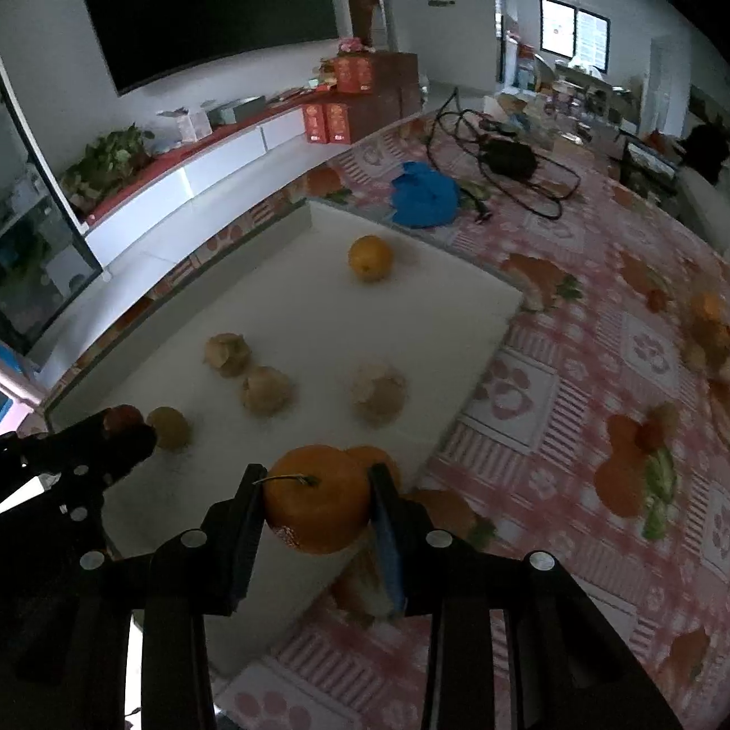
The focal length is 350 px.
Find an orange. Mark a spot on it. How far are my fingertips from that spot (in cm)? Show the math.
Where the fingertips would meet: pixel (319, 479), depth ≈ 12.9 cm
Orange: pixel (316, 506), depth ≈ 9.5 cm
Ahead = object depth - fingertip depth = 9.5 - 12.9 = -3.4 cm
Right of the fingertips ≈ -0.1 cm
Down from the fingertips ≈ -0.2 cm
Distance = √(ahead² + right² + down²) = √((-3.4)² + (-0.1)² + (-0.2)²) = 3.4 cm
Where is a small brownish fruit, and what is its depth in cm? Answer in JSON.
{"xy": [169, 427], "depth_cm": 18.5}
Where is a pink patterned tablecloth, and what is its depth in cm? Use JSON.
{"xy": [594, 348], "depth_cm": 20.1}
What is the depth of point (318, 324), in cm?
23.7
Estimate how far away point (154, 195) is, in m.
1.233
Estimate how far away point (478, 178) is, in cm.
34.8
